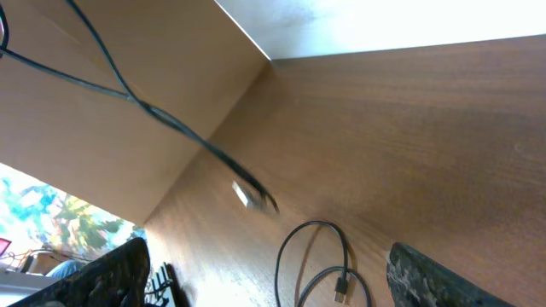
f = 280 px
The sideways and vertical offset from the gripper's axis to the plug at (342, 285) is 10.1 cm right and 26.2 cm down.
The range from the camera to the plug at (342, 285) is 39.2 cm.
